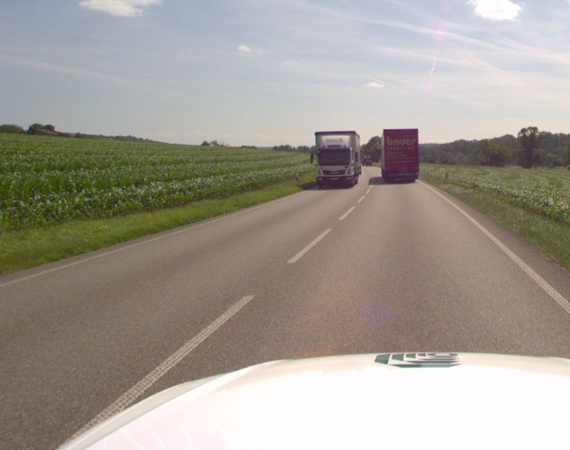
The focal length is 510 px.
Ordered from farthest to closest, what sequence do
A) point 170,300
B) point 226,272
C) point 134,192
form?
1. point 134,192
2. point 226,272
3. point 170,300

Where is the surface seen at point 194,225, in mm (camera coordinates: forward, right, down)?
(14411, -2154, -37)

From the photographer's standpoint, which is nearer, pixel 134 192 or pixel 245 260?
pixel 245 260

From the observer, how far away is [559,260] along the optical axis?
6.99 metres

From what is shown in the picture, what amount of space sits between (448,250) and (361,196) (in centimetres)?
1515

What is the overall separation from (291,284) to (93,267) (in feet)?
11.9

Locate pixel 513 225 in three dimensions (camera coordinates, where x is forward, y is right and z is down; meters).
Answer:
(10.51, 5.05, 0.08)

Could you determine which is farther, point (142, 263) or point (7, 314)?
point (142, 263)

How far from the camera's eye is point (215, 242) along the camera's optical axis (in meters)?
11.0

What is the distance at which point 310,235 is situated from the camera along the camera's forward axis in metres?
11.2

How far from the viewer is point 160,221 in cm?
1420

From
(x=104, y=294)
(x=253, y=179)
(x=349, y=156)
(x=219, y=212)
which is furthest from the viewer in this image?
(x=253, y=179)

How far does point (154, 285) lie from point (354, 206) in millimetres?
11512

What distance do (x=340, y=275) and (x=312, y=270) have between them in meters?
0.55

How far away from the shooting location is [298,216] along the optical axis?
51.0 feet

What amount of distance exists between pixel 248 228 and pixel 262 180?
21648 mm

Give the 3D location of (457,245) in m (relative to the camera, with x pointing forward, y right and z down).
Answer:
(8.89, 3.15, 0.40)

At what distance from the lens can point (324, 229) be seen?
12.0 metres

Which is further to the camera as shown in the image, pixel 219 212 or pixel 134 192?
pixel 134 192

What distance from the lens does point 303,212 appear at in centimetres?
1659

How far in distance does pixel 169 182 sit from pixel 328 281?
19716mm

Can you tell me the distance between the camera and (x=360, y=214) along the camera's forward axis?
15.0m

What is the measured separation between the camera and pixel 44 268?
923cm
